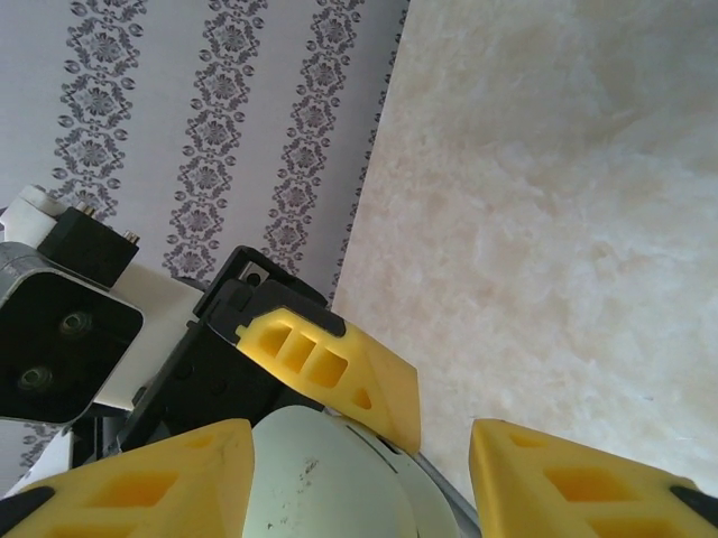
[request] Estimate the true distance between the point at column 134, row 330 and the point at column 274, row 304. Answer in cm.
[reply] Approx. 4.4 centimeters.
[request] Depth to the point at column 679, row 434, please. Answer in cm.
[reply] Approx. 28.5 centimeters.
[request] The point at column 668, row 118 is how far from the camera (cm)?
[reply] Approx. 30.9 centimeters.
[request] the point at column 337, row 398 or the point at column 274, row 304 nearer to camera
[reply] The point at column 337, row 398.
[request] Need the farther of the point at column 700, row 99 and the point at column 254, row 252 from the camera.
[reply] The point at column 700, row 99.
